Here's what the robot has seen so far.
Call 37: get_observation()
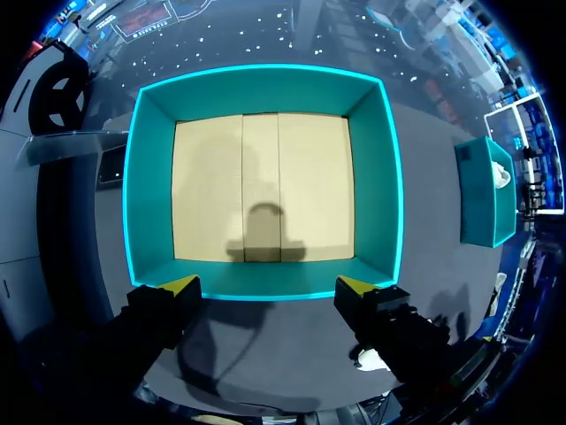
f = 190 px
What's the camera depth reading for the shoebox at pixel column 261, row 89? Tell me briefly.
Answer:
Approximately 24.5 cm.
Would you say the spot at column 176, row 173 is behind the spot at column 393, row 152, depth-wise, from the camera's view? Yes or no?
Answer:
Yes.
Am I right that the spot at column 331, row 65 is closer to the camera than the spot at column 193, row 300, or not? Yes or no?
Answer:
No.
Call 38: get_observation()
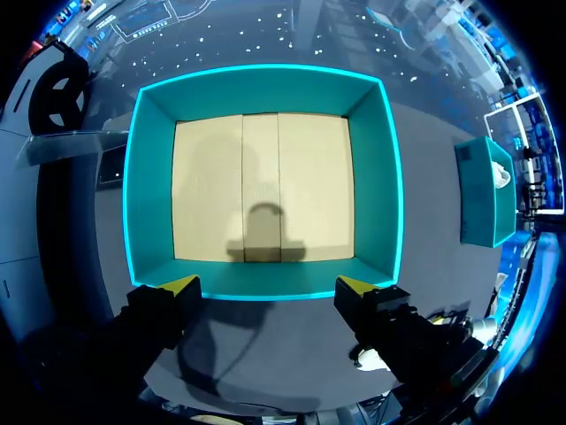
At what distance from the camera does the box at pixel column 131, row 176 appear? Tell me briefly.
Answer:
Around 20.1 cm.
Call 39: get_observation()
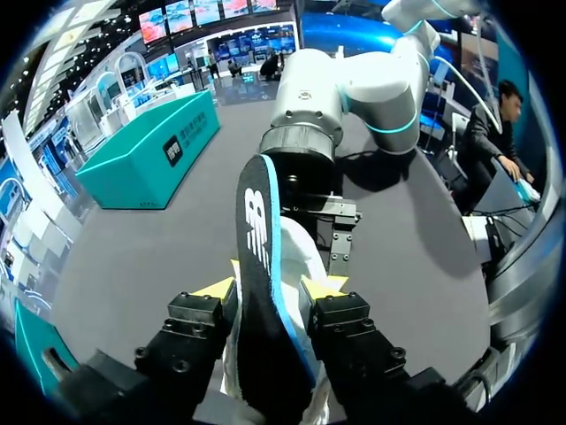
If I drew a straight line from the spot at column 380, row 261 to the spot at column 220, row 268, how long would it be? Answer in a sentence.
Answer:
I'd say 22.2 cm.
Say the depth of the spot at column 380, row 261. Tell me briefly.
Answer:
Somewhere near 22.3 cm.
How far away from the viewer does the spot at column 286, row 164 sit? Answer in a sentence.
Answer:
The camera is 14.4 cm from the spot at column 286, row 164.
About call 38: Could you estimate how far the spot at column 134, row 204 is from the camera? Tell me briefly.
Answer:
Around 21.0 cm.
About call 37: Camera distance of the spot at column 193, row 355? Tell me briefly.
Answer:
About 33.7 cm from the camera.
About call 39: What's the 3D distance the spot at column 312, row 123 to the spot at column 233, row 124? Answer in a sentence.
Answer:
That's roughly 46.1 cm.
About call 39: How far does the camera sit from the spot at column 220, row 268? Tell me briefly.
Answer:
24.4 cm from the camera.
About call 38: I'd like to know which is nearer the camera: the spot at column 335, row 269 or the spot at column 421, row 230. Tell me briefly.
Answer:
Should be the spot at column 335, row 269.
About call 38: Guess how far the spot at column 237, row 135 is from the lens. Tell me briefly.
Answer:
Depth: 32.6 cm.
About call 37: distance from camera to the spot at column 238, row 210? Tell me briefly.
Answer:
Roughly 33.0 cm from the viewpoint.
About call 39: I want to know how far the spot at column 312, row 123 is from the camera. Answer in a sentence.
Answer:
The depth is 19.3 cm.
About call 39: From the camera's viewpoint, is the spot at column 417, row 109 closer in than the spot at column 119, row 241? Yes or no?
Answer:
Yes.
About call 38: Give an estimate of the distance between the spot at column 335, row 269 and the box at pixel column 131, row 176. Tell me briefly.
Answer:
~33.8 cm
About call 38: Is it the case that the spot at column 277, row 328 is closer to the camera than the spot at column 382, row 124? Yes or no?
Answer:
No.
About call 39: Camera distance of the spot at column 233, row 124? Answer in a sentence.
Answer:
The depth is 56.7 cm.
